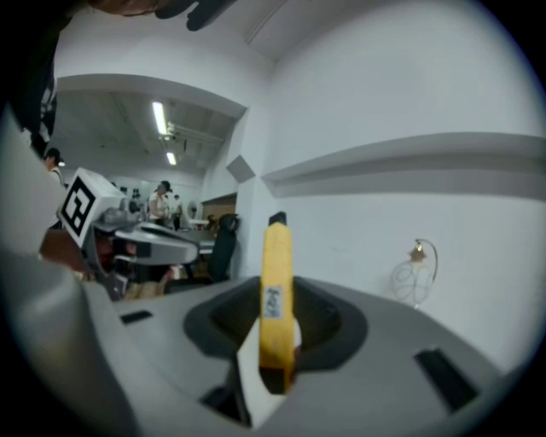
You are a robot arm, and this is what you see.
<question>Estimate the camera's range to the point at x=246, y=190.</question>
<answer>1065 millimetres</answer>
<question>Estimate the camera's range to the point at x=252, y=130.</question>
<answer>896 millimetres</answer>
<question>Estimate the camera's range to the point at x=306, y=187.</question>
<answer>793 millimetres</answer>
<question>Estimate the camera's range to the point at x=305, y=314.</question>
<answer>87 millimetres</answer>
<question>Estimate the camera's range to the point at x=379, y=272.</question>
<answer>430 millimetres</answer>
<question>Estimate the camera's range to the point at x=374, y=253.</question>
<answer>460 millimetres</answer>
